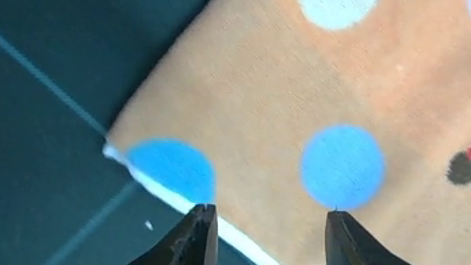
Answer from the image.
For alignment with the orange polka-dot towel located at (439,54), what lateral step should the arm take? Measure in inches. 3.3 in to the right, roughly.
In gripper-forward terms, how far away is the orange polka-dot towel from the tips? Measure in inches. Around 5.1 in forward.
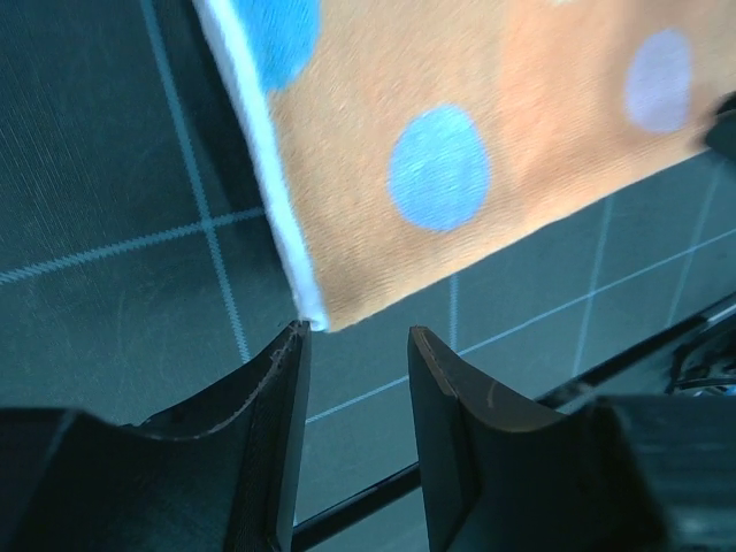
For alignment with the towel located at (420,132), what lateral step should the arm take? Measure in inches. 0.8 in to the right, roughly.
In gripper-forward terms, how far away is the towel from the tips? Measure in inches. Around 2.2 in forward.
